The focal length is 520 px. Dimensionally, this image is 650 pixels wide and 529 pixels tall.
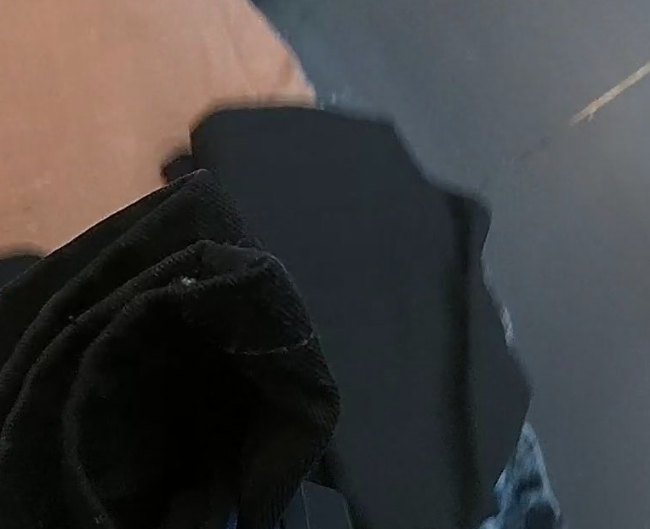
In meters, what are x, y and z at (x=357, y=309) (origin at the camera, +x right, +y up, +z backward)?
(0.020, -0.027, -0.322)

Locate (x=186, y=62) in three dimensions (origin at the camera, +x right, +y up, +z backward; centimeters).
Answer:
(-11.7, 18.1, -43.1)

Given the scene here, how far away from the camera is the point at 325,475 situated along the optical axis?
0.268 meters

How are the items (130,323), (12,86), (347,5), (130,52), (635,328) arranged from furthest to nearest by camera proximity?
(347,5)
(635,328)
(130,52)
(12,86)
(130,323)

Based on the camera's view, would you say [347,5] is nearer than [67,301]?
No

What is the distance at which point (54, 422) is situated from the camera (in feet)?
0.278

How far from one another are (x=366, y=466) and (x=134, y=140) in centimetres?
26.6

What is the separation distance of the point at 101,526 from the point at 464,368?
0.312 m

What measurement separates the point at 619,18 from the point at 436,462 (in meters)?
1.114

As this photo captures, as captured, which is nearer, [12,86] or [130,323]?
[130,323]

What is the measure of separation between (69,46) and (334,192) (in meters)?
0.233

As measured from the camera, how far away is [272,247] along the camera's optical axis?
300mm

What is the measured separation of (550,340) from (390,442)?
3.431 feet

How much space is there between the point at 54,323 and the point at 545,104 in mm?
1227

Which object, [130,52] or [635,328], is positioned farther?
[635,328]

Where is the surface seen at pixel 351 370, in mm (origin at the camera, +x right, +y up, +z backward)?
(16, -61, -301)

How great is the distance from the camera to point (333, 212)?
0.342 meters

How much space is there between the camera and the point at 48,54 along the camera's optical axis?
329 millimetres

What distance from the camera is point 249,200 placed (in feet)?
1.011

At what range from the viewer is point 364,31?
1312 millimetres

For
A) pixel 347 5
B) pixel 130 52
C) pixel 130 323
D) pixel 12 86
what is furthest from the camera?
pixel 347 5

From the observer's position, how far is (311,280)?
307 mm

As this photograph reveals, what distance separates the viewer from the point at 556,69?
3.518 feet
